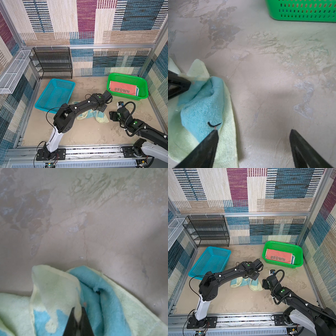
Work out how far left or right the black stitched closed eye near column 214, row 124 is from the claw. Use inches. Left by 2.5 inches.
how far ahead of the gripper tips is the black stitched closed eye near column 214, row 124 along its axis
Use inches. 2.0 inches.
